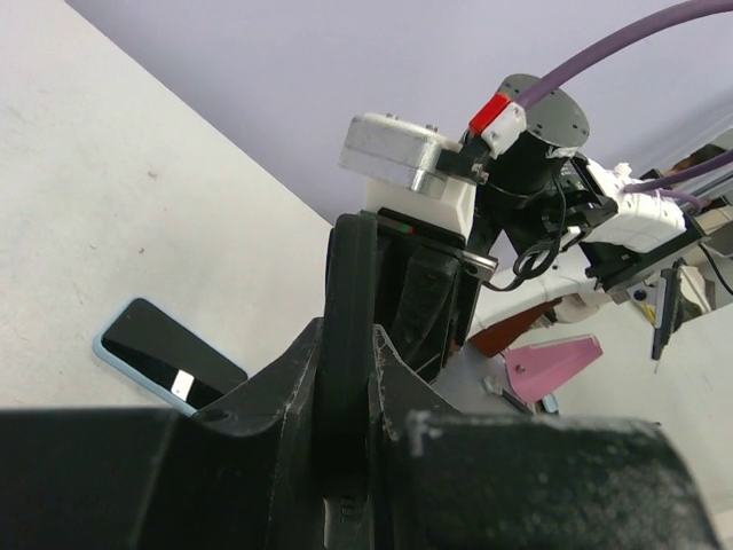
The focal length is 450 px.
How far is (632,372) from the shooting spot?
2260 millimetres

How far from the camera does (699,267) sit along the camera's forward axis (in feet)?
7.947

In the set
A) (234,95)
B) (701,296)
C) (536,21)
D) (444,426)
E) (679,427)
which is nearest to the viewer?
(444,426)

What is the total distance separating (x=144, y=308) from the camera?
443mm

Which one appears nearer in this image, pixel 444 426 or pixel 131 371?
pixel 444 426

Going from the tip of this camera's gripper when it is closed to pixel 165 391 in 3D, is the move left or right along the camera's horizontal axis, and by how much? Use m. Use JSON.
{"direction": "left", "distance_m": 0.180}

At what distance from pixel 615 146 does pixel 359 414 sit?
843 millimetres

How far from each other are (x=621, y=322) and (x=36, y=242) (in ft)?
8.739

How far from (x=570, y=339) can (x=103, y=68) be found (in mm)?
971

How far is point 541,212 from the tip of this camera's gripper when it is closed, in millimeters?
206

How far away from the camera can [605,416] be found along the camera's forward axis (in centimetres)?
225.3

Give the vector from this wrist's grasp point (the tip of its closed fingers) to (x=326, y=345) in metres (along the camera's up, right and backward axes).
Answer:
(0.002, -0.004, 0.046)

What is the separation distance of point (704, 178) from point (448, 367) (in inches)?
20.36

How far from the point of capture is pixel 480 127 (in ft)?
0.601

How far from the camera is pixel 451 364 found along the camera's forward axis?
33.75 inches

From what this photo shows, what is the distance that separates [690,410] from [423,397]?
246.3 centimetres

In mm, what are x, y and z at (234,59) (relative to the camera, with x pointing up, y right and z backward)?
(333, -196, -673)

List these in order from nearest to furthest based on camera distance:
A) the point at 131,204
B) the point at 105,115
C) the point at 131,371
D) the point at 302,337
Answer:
the point at 302,337 → the point at 131,371 → the point at 131,204 → the point at 105,115

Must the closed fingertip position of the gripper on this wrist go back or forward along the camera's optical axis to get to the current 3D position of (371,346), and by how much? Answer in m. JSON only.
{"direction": "back", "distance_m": 0.044}

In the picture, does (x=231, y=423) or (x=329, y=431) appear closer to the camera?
(x=231, y=423)

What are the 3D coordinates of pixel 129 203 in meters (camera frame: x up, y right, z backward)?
(0.087, -0.267, -0.509)

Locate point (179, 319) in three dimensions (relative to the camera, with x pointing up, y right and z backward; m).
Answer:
(-0.042, -0.197, -0.479)

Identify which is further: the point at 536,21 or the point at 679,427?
the point at 679,427

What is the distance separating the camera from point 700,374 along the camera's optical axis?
2.039 m

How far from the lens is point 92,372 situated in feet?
1.271

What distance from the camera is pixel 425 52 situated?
2.185ft

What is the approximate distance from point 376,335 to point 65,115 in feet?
1.808
